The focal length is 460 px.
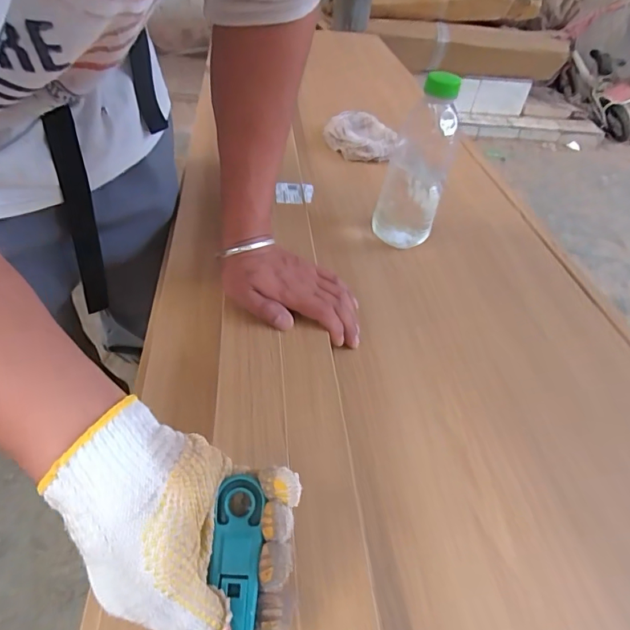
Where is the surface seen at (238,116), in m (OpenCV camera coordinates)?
(-0.073, -0.188, 0.431)

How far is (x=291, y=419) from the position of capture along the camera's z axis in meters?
0.394

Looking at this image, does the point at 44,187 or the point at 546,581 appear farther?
the point at 44,187

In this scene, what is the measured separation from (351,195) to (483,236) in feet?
0.709

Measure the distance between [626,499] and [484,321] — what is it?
232mm

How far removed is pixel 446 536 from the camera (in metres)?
0.373

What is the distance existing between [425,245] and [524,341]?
0.199 metres

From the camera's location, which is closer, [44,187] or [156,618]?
[156,618]

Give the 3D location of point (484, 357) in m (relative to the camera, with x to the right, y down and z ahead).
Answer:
(0.188, 0.047, 0.523)

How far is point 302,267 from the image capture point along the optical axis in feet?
1.651

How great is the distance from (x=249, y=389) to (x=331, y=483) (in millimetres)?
111

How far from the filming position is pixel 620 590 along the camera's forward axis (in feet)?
1.178

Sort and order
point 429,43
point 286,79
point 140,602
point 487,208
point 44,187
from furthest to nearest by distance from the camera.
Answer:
1. point 429,43
2. point 487,208
3. point 44,187
4. point 286,79
5. point 140,602

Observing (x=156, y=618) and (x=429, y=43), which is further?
(x=429, y=43)

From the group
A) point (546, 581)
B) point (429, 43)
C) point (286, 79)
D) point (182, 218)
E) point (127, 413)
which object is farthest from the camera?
point (429, 43)

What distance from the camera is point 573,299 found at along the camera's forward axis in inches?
24.74

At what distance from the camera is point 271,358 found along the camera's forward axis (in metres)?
0.438

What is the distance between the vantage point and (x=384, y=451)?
1.373ft

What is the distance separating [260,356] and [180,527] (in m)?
0.223

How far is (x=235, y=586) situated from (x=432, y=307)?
16.19 inches

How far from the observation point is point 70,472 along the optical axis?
213 millimetres

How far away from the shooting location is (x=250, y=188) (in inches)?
18.01

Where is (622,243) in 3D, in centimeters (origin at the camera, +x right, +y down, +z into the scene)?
(115.5, -26.7, 180.7)
